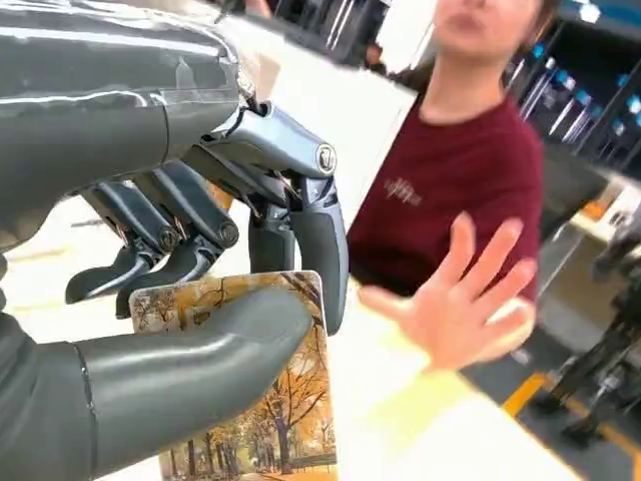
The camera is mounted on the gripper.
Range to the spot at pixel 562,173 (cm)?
Approx. 81.5 centimetres.
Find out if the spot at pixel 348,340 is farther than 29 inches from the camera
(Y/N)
N.
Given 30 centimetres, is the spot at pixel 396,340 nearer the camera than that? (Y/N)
N.
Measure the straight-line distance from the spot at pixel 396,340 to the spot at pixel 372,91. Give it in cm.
Approx. 28.7 centimetres.
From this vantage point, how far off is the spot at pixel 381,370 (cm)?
Approx. 46.3 centimetres.
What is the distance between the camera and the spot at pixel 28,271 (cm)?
Approx. 35.8 centimetres.
